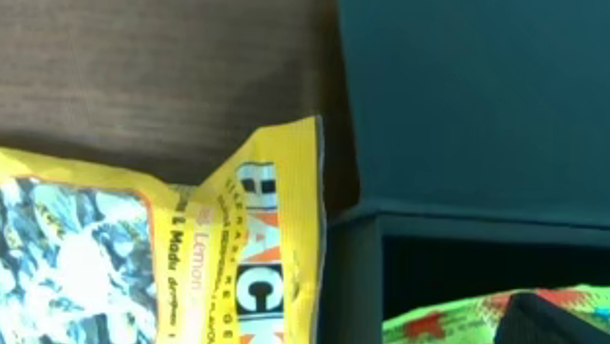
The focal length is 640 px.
Query: Guess how far the spot at pixel x=395, y=241 is from the lens. (in mm) Leave out the unit.
Result: 271
Query: Say the depth of the spot at pixel x=32, y=10. (in mm) Leave out the unit.
Result: 268
Query: Quick one: depth of the spot at pixel x=370, y=24, in mm? Leave out the unit.
Result: 238
Query: Tell which is farther away: the spot at pixel x=339, y=108 or the spot at pixel x=272, y=137.
Result: spot at pixel x=339, y=108
Query: Give me the depth of the spot at pixel x=530, y=10. (in mm) Leave out the unit.
Result: 256
Query: Camera distance of the spot at pixel x=81, y=126, in mm? Leave out the unit.
Result: 264
Query: How far apart, point to point, are the spot at pixel x=339, y=108 and the spot at pixel x=530, y=10, in mm? Leave out the unit.
Result: 84
Query: Between the spot at pixel x=32, y=10 and the spot at pixel x=395, y=241, what's the distance, in mm? Leave out the unit.
Result: 187
